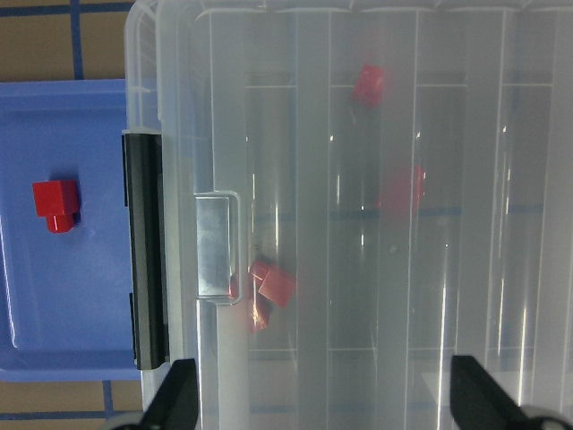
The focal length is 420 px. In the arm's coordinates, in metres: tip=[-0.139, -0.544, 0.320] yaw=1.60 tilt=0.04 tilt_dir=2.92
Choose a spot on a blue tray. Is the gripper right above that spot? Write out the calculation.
Blue tray: pixel (64, 282)
Going straight down, the gripper lands at: (299, 245)
Error right in the image ≈ -0.275 m
Error up in the image ≈ -0.039 m
Image right, in the arm's axes = (cos(yaw), sin(yaw)) = (cos(1.60), sin(1.60)) = (-0.029, 1.000)
Image up, in the arm's axes = (-sin(yaw), cos(yaw)) = (-1.000, -0.029)
Move = error right × image right + error up × image up = -0.275 × (-0.029, 1.000) + (-0.039) × (-1.000, -0.029) = (0.047, -0.274) m
Target = tip + move = (-0.139, -0.544) + (0.047, -0.274) = (-0.092, -0.818) m
Length of the move = √(0.047² + (-0.274)²) = 0.278 m
Lined up (within 0.02 m)? 0.278 ≥ 0.02, so no
